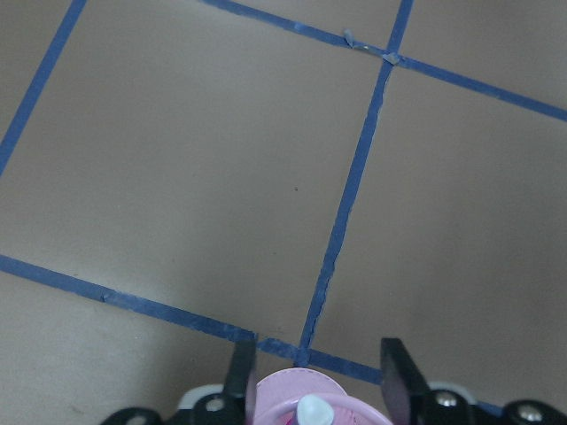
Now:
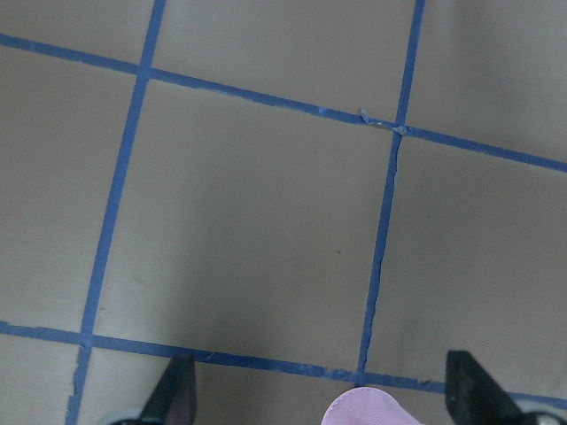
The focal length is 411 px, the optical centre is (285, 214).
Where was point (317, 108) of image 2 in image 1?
[292, 23]
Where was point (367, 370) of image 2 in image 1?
[310, 346]
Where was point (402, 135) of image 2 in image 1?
[393, 65]
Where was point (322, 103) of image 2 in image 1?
[298, 18]
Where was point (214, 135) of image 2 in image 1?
[164, 38]
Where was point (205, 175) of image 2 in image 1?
[145, 80]
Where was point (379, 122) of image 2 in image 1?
[366, 46]
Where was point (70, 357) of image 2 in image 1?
out of view
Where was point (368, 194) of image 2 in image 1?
[343, 127]
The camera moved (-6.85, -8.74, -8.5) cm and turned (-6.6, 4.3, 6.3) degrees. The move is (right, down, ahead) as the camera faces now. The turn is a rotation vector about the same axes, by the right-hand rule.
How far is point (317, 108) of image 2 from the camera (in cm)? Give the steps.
In image 1: (292, 23)
Lens distortion: small
Without the rotation = (292, 23) rotated by (6.6, -4.3, -6.3) degrees = (235, -37)
Disparity in y = -37 - 108 = -145 px
Pixels from centre = -37 - 214 = -251 px
Depth = (focal length * move down - pixels from centre * move ahead) / disparity = (411 * (-8.74) - (-251) * (-8.5)) / (-145) = (-3592.14 - 2133.5) / (-145) = -5725.64 / (-145) = 39.5 cm
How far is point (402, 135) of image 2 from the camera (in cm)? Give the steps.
In image 1: (393, 65)
Lens distortion: small
Without the rotation = (393, 65) rotated by (6.6, -4.3, -6.3) degrees = (345, 2)
Disparity in y = 2 - 135 = -133 px
Pixels from centre = 2 - 214 = -212 px
Depth = (focal length * move down - pixels from centre * move ahead) / disparity = (411 * (-8.74) - (-212) * (-8.5)) / (-133) = (-3592.14 - 1802) / (-133) = -5394.14 / (-133) = 40.6 cm
